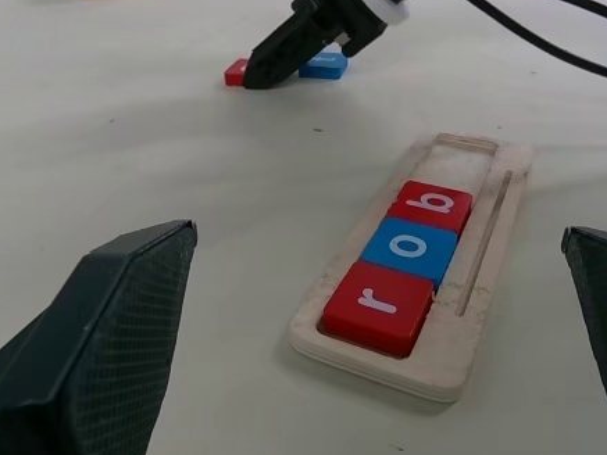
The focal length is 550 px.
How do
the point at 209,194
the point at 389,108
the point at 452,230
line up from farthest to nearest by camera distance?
the point at 389,108 > the point at 209,194 > the point at 452,230

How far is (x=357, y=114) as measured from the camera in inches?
12.42

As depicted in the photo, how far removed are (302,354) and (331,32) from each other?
222 mm

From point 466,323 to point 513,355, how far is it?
1.8cm

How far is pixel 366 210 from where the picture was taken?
24.1 cm

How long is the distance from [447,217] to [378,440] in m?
0.10

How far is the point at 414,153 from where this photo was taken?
0.28 m

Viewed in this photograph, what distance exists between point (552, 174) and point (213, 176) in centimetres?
16.6

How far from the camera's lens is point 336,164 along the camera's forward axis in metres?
0.28

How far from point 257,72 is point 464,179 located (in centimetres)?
16.3

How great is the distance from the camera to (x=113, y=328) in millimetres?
69

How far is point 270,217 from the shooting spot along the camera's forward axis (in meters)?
0.24

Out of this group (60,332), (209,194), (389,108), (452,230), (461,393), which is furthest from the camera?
(389,108)

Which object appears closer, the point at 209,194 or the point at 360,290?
the point at 360,290

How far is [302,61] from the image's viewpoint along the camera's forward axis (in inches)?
13.67

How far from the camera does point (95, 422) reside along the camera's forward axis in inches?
2.59

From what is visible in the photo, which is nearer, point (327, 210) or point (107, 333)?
point (107, 333)

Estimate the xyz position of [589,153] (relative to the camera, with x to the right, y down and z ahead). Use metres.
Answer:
(0.148, -0.039, 0.273)

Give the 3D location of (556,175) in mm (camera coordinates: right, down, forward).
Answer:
(123, -25, 259)

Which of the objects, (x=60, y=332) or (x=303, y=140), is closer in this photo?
(x=60, y=332)

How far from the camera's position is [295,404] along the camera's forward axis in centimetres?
16.3

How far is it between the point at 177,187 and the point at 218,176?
0.068 ft

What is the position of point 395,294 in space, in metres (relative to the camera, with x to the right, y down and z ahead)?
(0.030, 0.022, 0.180)
